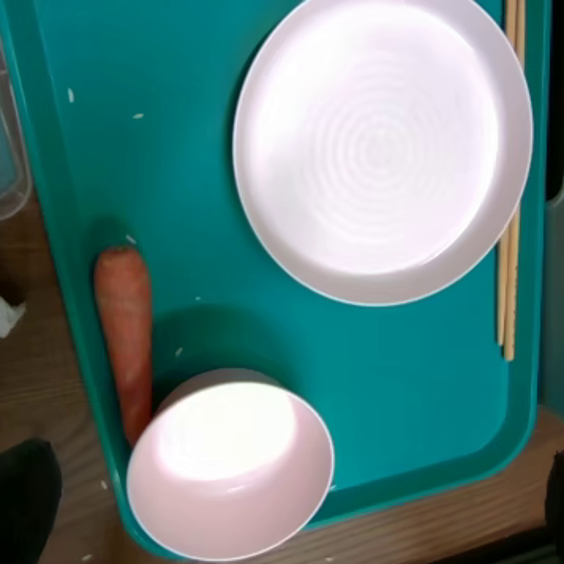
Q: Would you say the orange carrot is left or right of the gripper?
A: Left
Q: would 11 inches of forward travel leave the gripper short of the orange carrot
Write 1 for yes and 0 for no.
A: 0
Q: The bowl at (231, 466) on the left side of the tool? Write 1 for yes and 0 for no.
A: 1
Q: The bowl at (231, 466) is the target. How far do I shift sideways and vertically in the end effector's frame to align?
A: Left by 1.9 inches; down by 7.2 inches
